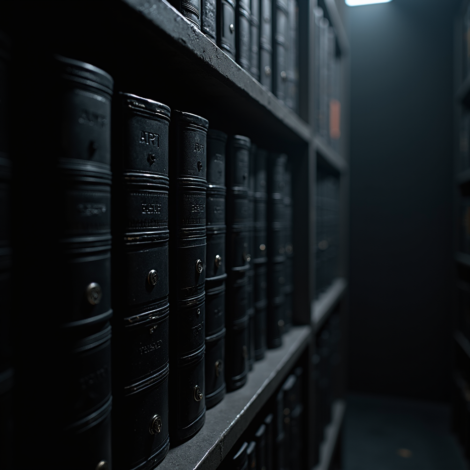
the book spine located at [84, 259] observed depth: 489 mm
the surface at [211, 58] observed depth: 558 mm
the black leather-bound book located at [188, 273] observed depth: 573 mm
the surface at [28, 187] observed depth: 481 mm
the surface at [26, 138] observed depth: 481 mm
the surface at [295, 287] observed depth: 831 mm
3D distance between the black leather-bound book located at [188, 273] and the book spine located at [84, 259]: 112 mm
